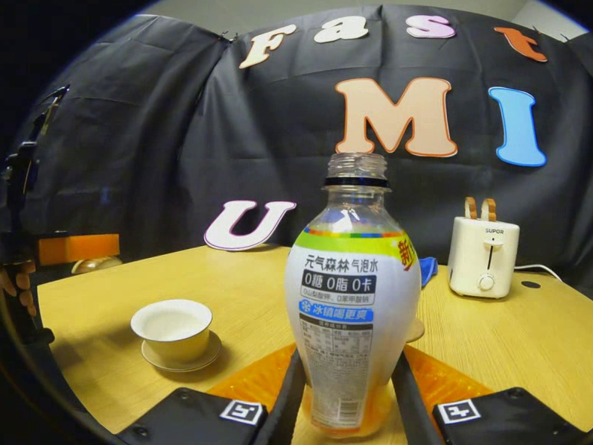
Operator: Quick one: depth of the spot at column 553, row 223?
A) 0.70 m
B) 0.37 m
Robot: B) 0.37 m
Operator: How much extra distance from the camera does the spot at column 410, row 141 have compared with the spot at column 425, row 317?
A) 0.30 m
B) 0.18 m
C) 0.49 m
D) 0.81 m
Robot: A) 0.30 m
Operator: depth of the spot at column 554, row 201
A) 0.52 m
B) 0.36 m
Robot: B) 0.36 m
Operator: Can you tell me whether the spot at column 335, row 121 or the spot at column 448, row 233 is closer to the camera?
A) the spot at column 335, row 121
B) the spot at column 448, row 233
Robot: B) the spot at column 448, row 233
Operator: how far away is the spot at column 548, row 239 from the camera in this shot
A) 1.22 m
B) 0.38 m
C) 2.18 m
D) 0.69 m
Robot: B) 0.38 m
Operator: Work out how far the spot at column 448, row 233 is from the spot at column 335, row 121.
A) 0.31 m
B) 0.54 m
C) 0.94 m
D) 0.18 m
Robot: B) 0.54 m
